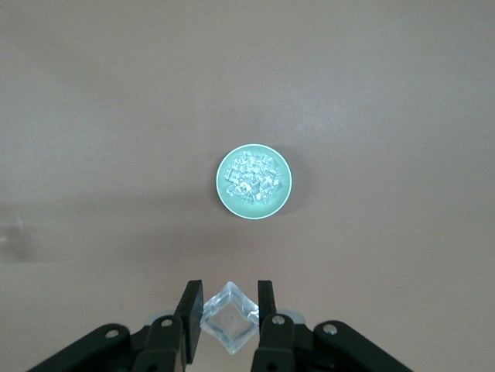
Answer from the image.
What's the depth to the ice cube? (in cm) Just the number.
17.6

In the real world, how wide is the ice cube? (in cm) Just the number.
3.4

